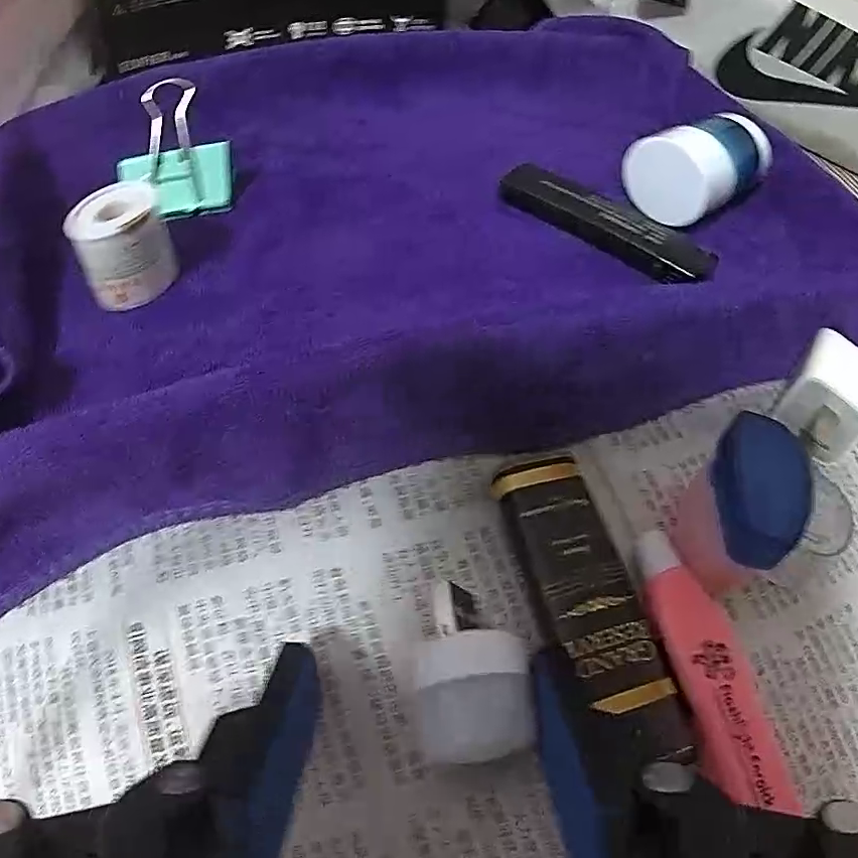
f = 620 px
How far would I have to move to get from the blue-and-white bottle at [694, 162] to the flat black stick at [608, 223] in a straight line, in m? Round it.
0.04
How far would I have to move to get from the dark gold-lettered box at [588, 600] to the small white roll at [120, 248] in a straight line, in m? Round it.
0.16
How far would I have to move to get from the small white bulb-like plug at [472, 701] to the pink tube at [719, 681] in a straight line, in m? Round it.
0.05
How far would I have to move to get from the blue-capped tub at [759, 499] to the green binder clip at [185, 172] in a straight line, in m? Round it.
0.21
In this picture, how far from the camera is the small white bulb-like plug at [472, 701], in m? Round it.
0.11
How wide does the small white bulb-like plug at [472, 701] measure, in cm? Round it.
2
